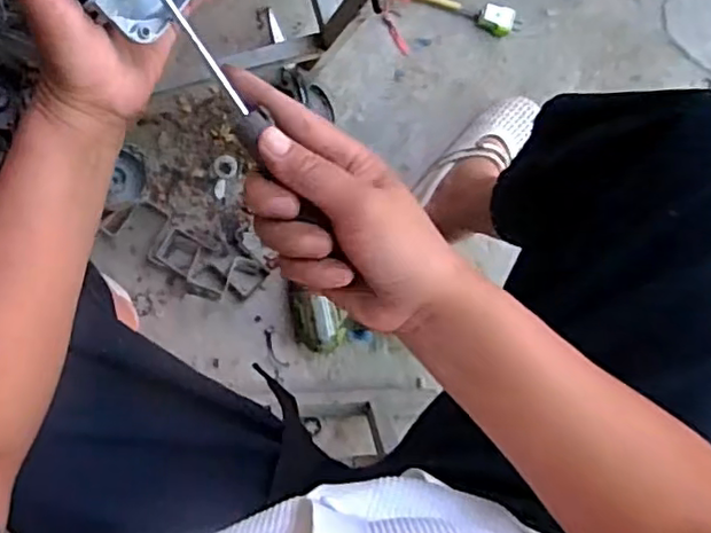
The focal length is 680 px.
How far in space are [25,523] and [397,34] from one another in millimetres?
773

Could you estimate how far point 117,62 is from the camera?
0.32 metres

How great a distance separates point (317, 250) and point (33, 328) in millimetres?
154

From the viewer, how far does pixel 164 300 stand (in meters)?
0.88

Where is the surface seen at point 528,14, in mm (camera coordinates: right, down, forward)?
(237, -368, 1004)

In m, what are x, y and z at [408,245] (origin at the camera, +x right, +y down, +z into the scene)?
(0.022, -0.012, 0.344)

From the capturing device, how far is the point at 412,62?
3.162ft

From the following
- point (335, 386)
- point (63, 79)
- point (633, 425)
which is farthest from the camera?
point (335, 386)

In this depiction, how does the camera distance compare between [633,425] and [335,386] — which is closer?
[633,425]

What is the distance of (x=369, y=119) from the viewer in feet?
3.07

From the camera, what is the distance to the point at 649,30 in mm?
1051

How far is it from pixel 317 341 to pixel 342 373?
98 millimetres

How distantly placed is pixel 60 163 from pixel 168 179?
54.3 cm

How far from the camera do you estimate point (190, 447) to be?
505 mm

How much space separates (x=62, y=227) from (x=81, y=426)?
177 millimetres

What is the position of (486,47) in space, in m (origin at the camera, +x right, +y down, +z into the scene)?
(0.177, -0.319, 0.995)

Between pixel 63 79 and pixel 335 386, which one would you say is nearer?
pixel 63 79

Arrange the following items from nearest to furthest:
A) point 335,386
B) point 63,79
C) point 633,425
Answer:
point 63,79 < point 633,425 < point 335,386

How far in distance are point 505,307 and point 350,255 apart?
84 mm

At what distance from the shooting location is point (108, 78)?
12.65 inches

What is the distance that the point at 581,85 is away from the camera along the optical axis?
103.2cm

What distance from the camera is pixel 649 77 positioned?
1.06 meters
